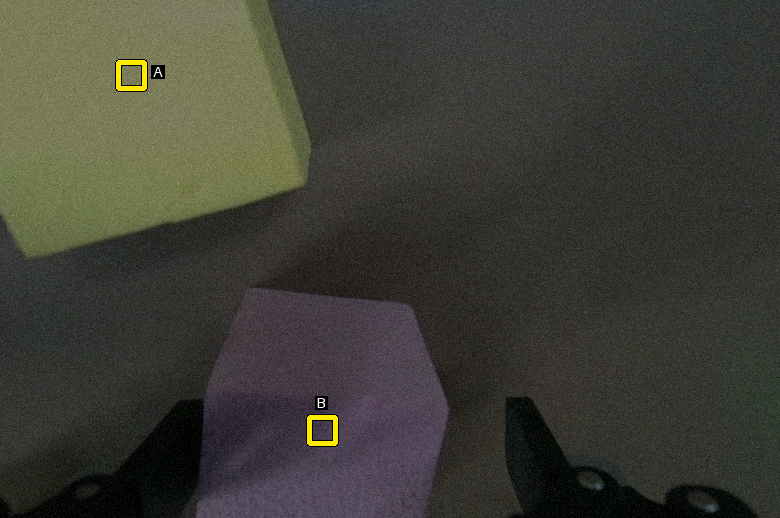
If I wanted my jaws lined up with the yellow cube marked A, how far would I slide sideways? Looks like 4.2cm to the left.
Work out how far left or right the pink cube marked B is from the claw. Roughly 0.7cm to the left.
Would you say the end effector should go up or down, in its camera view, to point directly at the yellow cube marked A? Shift up.
